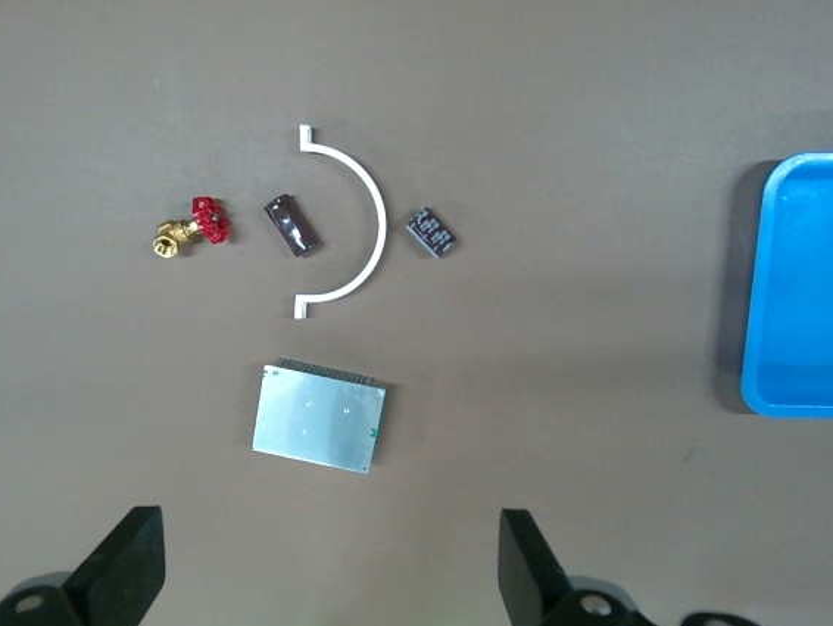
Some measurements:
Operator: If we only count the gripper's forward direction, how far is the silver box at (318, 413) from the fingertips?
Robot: 438 mm
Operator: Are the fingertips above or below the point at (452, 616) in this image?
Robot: above
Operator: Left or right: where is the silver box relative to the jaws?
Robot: left
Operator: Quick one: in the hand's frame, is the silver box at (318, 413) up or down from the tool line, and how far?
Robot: 71 mm down
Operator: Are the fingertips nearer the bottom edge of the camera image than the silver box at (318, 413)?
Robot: yes
